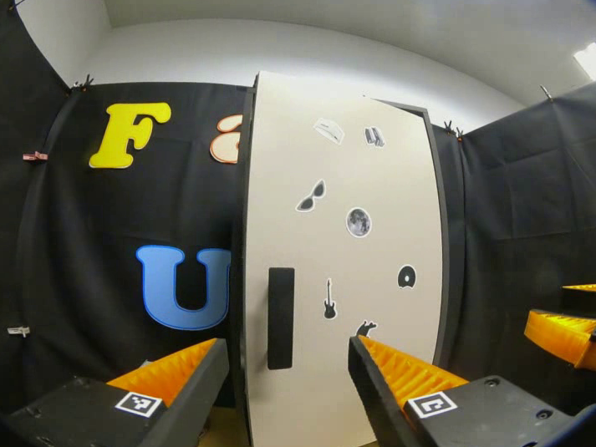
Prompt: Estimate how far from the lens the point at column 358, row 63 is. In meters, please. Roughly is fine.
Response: 1.25 meters

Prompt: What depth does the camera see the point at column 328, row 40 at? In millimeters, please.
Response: 1261 millimeters

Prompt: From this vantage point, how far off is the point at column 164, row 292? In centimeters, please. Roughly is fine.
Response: 79 centimeters

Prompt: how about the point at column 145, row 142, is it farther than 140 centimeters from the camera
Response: No

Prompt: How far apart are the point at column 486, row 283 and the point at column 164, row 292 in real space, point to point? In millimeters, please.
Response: 1305 millimeters

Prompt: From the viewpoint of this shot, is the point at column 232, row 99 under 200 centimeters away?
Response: Yes

